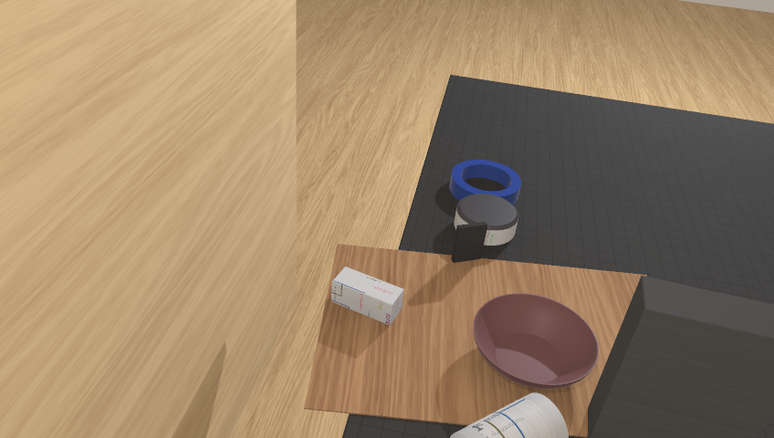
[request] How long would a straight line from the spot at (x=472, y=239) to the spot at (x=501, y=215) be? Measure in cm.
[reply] 7.7 cm.
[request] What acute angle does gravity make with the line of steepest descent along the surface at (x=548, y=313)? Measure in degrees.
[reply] 38 deg.
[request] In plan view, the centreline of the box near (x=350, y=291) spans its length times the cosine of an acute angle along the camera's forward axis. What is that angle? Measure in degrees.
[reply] 67 deg.
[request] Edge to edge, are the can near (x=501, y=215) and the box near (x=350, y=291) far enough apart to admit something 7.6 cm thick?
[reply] Yes.
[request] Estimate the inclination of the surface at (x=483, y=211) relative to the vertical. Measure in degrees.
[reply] 90 deg.
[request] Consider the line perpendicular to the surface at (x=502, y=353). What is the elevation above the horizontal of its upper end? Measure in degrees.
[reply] 90 deg.
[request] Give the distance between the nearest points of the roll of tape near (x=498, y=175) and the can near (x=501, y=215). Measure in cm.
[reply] 0.7 cm.
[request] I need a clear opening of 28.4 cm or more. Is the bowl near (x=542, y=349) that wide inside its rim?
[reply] No.
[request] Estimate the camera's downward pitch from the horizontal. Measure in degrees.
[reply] 35 deg.
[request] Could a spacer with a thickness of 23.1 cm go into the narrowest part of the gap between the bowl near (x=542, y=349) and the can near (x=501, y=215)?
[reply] No.
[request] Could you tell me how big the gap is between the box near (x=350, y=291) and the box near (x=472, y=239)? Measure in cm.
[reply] 11.4 cm.
